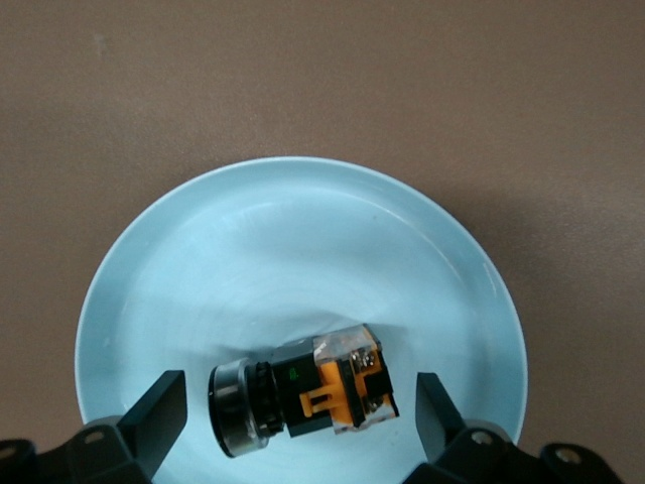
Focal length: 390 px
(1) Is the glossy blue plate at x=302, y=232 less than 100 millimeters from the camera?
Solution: No.
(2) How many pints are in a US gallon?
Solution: Eight pints.
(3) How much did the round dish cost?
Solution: Can't tell from the photo.
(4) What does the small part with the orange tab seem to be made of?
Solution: It seems to be made mostly of plastic, with some metal screws.
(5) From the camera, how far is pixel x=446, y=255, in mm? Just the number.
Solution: 159
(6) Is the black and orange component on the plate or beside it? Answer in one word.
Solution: On
